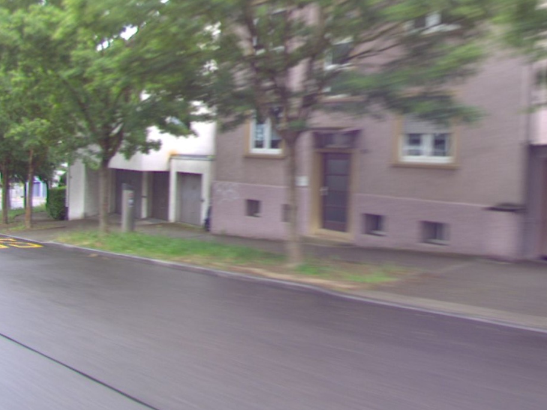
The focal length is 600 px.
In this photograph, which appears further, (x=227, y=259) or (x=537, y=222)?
(x=227, y=259)

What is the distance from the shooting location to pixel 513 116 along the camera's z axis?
11961 millimetres

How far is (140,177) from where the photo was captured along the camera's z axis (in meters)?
30.4

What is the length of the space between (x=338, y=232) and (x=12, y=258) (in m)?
7.98

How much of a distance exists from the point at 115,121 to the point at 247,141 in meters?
3.85

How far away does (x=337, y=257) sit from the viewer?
42.1ft

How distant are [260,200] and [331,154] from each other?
125 inches

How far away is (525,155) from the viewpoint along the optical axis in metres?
11.8

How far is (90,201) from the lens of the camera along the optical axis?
108 ft

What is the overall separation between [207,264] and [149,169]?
1401 cm

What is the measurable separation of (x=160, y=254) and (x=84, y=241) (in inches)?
197

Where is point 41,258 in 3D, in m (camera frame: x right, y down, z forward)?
(-5.60, 1.24, 16.04)

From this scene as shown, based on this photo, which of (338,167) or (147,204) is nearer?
(338,167)

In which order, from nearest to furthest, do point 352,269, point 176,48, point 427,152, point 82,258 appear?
point 352,269, point 176,48, point 427,152, point 82,258

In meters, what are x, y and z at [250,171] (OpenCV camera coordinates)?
(-0.68, -1.01, 19.11)

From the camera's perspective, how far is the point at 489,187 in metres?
12.5

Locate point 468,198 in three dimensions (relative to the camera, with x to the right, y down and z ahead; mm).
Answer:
(4348, -115, 12929)

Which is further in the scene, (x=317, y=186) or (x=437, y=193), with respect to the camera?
(x=317, y=186)

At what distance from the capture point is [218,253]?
14456 millimetres

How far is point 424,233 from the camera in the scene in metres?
14.1

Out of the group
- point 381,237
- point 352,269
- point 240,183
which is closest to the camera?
point 352,269

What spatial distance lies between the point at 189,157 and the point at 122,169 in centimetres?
310

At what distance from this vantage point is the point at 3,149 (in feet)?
98.1
